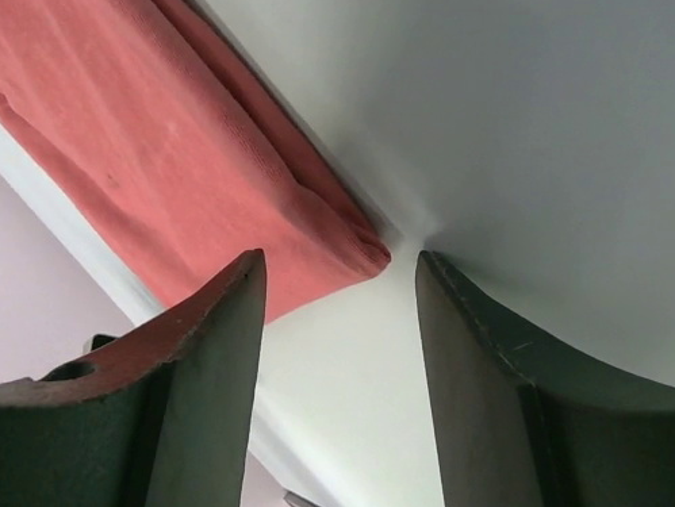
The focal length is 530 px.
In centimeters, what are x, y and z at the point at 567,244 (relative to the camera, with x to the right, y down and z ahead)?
(4.9, -0.2, 11.2)

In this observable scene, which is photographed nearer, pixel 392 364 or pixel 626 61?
pixel 626 61

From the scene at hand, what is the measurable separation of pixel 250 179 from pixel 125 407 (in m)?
0.11

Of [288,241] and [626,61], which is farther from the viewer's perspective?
[288,241]

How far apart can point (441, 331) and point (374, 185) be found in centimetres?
4.8

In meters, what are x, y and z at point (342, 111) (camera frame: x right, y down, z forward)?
(0.001, -0.037, 0.139)

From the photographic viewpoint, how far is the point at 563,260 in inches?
4.52

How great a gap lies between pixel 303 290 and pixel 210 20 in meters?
0.09

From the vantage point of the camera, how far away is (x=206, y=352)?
3.50 inches

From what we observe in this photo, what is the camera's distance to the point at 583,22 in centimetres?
9.2

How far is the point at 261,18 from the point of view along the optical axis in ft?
0.47

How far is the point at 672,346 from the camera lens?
4.19 inches

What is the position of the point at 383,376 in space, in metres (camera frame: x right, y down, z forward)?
(0.017, 0.048, 0.197)

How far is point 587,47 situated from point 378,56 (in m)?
0.05

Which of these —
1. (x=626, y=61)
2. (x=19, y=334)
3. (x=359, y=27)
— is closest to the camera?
(x=626, y=61)

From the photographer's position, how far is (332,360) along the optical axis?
220mm

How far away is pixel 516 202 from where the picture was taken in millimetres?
116

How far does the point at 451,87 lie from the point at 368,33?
0.080ft

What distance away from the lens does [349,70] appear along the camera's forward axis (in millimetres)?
131

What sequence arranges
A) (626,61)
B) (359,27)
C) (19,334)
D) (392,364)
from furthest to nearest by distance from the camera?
(19,334), (392,364), (359,27), (626,61)

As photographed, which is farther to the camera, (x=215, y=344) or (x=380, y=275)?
(x=380, y=275)

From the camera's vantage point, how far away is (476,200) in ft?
0.41

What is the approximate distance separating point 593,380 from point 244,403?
0.08m
